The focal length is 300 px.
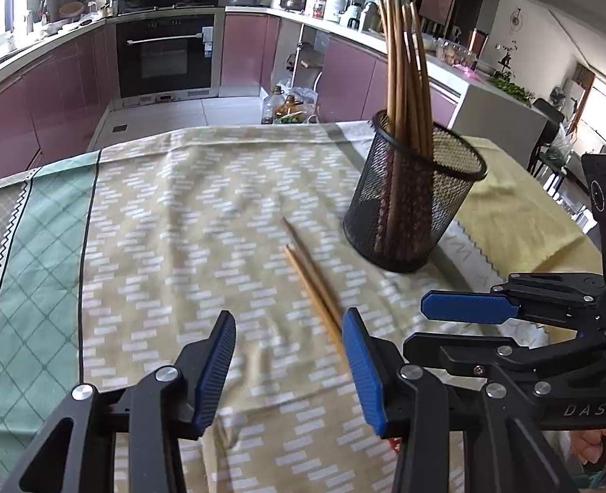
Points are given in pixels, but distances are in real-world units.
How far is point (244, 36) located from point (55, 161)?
5.577 feet

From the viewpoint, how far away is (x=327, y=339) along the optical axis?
0.177m

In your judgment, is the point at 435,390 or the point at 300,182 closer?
the point at 435,390

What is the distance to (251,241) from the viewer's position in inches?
8.67

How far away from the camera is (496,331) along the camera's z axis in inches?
7.84

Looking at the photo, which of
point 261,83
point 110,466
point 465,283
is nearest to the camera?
point 110,466

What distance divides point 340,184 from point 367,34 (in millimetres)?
970

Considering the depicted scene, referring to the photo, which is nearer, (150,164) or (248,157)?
(150,164)

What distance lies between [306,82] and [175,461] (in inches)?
73.02

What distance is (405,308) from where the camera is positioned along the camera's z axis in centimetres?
20.3

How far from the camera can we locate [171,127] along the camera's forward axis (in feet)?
5.691

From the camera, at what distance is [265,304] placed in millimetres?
187

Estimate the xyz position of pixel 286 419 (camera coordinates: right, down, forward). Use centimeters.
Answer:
(-0.8, 9.3, 13.9)

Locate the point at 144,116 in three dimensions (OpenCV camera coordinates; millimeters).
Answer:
(-1161, -955, 1803)

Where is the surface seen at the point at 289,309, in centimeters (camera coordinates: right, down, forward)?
(-0.8, 4.1, 18.7)

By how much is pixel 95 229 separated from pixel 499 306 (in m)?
0.288

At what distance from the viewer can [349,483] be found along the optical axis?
11.8cm

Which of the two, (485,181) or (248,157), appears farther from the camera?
(485,181)

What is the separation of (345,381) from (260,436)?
59 mm

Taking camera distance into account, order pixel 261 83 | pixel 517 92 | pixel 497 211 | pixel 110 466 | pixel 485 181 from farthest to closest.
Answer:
pixel 261 83 > pixel 517 92 > pixel 485 181 > pixel 497 211 > pixel 110 466

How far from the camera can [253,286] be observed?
0.637 feet

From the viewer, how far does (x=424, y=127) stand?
0.203 metres

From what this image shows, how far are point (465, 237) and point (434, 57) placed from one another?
94.1 centimetres
